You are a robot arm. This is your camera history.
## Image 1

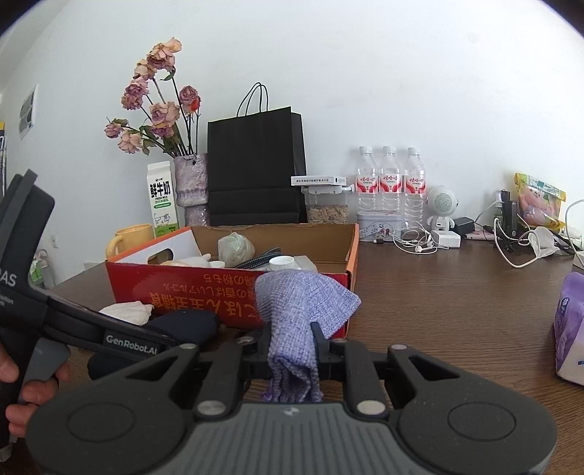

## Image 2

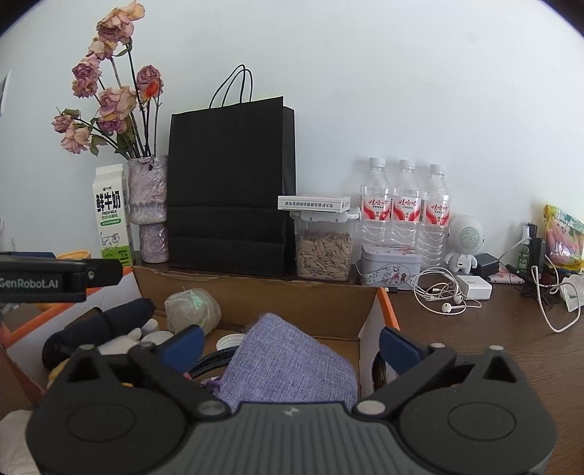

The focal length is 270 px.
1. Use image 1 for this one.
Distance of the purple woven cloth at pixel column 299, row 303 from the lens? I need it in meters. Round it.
0.13 m
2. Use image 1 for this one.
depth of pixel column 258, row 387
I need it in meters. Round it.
0.20 m
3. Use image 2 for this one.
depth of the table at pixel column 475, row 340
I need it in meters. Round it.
0.29 m
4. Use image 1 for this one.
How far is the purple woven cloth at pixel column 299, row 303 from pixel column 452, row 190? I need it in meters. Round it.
0.70 m
